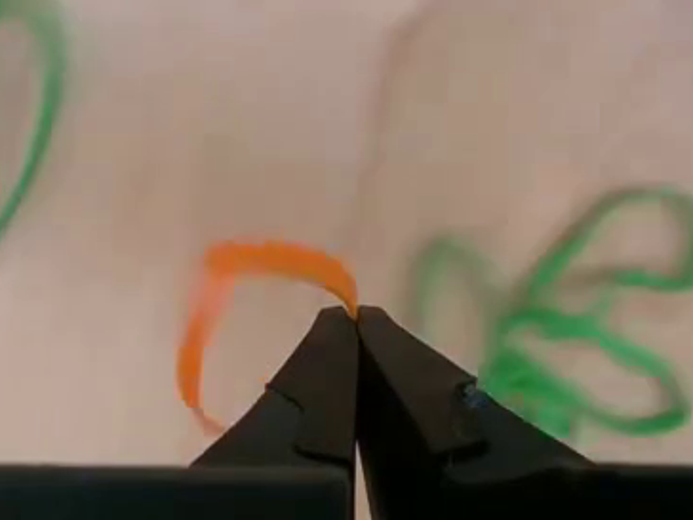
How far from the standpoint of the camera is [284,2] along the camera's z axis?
0.15 metres

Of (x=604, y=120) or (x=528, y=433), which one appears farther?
(x=604, y=120)

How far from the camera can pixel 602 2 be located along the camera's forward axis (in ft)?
0.58

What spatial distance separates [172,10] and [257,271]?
0.07 m

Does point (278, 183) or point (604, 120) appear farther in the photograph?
point (604, 120)

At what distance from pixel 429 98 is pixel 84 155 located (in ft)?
0.31

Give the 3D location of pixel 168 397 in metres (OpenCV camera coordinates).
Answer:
(-0.051, 0.039, 0.173)

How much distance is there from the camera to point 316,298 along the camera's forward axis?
0.18 metres

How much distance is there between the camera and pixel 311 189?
0.556ft

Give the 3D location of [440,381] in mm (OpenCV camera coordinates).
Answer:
(11, 15, 77)

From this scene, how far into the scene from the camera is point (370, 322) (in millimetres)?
97

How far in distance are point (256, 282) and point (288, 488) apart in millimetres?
139

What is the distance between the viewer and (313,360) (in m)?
0.08

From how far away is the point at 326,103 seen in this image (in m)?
0.17

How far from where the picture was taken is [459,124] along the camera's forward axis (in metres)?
0.18

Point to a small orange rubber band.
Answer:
(229, 319)

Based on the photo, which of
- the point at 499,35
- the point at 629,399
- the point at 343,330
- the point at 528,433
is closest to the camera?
the point at 528,433

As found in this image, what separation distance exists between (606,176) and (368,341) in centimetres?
13.3
